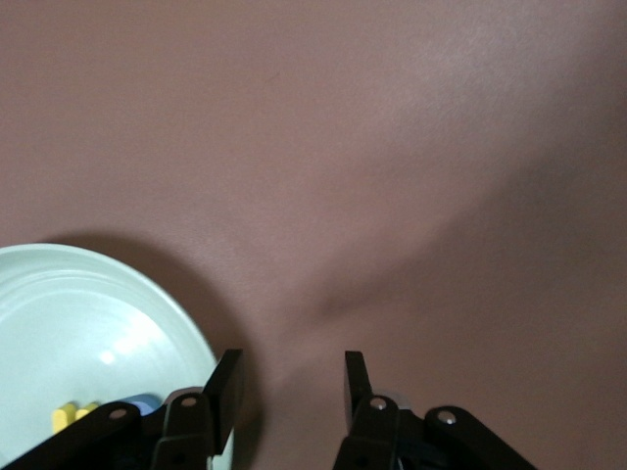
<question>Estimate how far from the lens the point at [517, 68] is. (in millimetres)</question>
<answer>Approx. 206 millimetres</answer>
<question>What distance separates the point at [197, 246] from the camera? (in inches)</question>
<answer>Approx. 8.6 inches</answer>
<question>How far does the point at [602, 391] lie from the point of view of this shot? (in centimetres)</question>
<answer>Approx. 21.2 centimetres</answer>
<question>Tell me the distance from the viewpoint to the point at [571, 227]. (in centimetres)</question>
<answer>Approx. 20.9 centimetres</answer>
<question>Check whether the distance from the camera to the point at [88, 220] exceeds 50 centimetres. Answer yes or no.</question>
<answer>No</answer>
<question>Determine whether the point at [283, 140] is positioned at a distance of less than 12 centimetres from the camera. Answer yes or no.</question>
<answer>No</answer>
